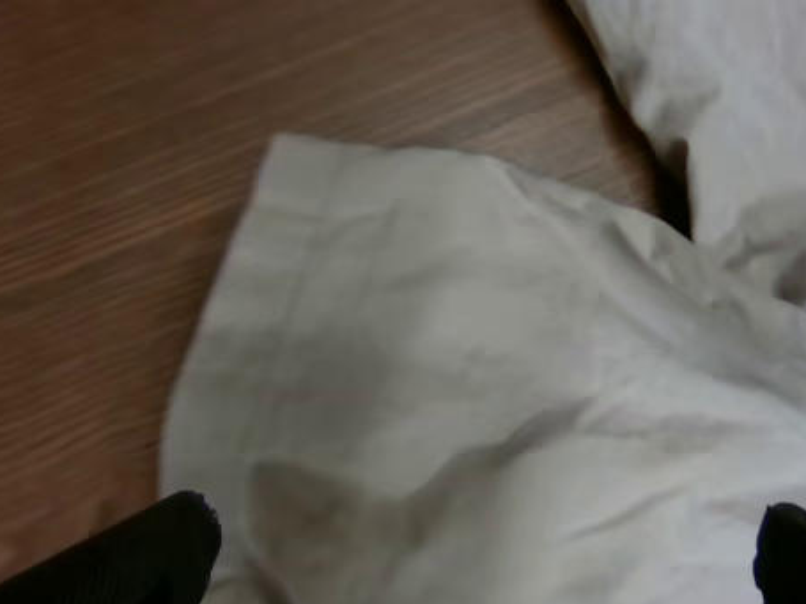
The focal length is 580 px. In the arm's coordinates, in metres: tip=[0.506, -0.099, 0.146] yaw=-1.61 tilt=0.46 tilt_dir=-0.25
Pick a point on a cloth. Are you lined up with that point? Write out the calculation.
Cloth: pixel (507, 406)
Going straight down, the gripper lands at: (447, 397)
Error right in the picture ≈ 0.025 m
Error up in the picture ≈ -0.004 m
Picture right, in the arm's axes = (cos(yaw), sin(yaw)) = (cos(-1.61), sin(-1.61)) = (-0.039, -0.999)
Picture up, in the arm's axes = (-sin(yaw), cos(yaw)) = (0.999, -0.039)
Move = error right · picture right + error up · picture up = 0.025 · (-0.039, -0.999) + (-0.004) · (0.999, -0.039) = (-0.005, -0.025) m
Target = tip + move = (0.506, -0.099) + (-0.005, -0.025) = (0.501, -0.124) m
Length of the move = √((-0.005)² + (-0.025)²) = 0.025 m
Lined up (within 0.02 m)? 0.025 ≥ 0.02, so no
